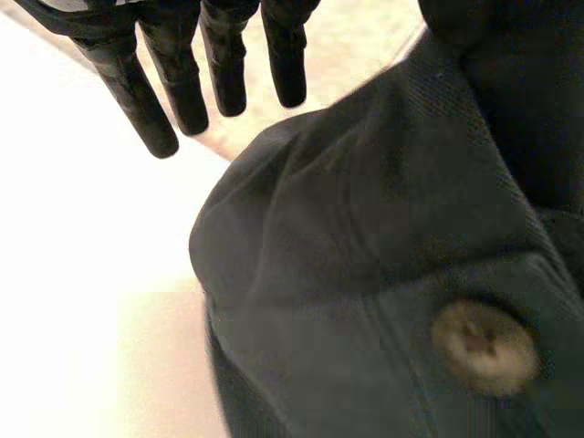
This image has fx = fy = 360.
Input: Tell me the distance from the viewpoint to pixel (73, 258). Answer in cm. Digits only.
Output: 37.1
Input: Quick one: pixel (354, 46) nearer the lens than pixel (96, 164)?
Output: no
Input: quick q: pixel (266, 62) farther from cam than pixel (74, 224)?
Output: yes
